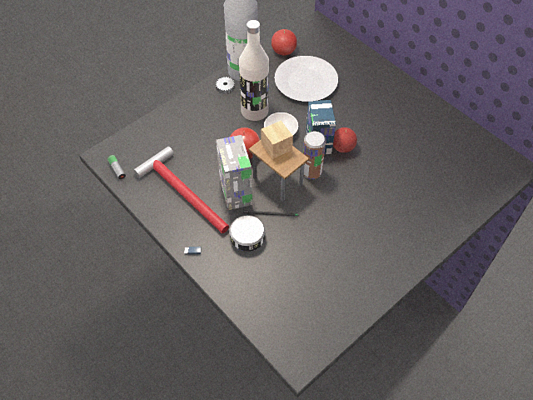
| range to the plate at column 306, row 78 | 180 cm. |
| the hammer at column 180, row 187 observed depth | 156 cm. |
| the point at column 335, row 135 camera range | 162 cm. |
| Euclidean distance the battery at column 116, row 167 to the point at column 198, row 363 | 93 cm. |
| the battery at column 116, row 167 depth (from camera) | 160 cm. |
